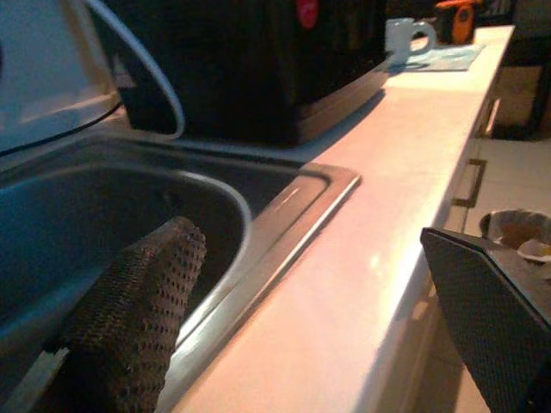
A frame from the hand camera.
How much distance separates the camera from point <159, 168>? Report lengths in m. around 0.389 m
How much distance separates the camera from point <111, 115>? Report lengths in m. around 0.572 m
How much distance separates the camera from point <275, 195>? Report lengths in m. around 0.299 m
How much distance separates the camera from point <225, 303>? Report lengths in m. around 0.197 m
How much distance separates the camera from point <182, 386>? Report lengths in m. around 0.158 m
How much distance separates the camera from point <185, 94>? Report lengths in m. around 0.403 m
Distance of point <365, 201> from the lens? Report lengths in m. around 0.271 m
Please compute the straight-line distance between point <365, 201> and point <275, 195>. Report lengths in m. around 0.077 m
